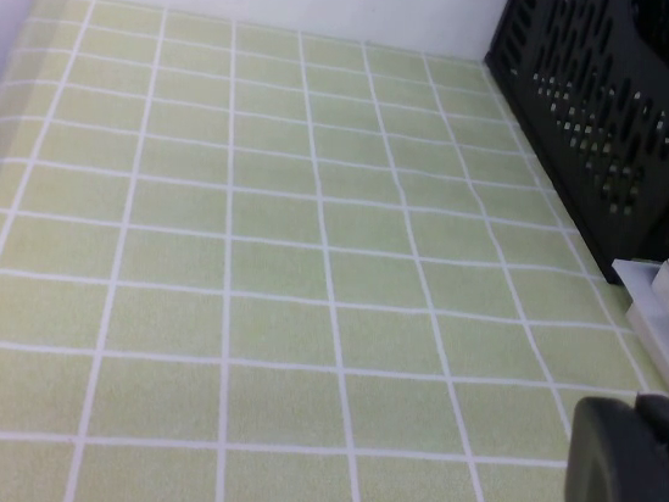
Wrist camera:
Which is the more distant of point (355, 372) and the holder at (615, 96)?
holder at (615, 96)
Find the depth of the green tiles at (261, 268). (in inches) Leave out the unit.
14.3
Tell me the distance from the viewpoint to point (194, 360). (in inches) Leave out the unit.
12.1
